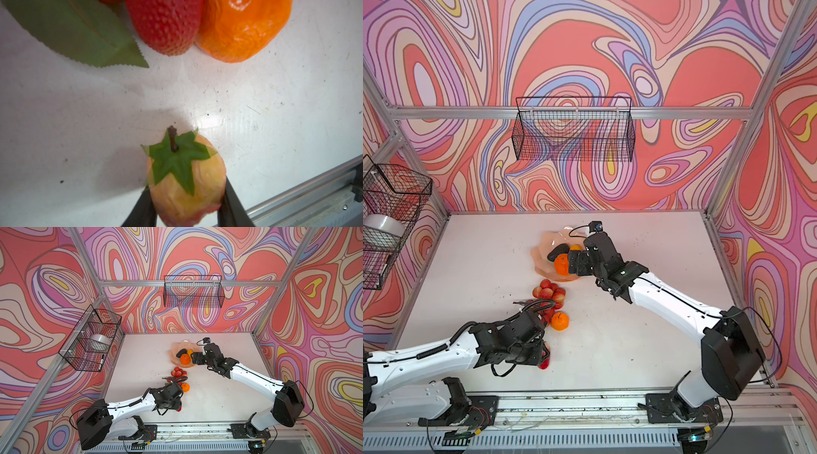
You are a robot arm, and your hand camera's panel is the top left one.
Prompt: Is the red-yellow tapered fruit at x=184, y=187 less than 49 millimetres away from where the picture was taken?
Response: no

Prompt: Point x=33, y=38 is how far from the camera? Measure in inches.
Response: approx. 2.9 inches

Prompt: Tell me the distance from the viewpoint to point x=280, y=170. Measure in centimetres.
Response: approx. 16.0 centimetres

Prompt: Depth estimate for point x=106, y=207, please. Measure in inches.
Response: approx. 4.2 inches

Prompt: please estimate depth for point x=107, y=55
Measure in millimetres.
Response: approx. 81 millimetres

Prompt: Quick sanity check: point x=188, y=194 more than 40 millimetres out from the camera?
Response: yes

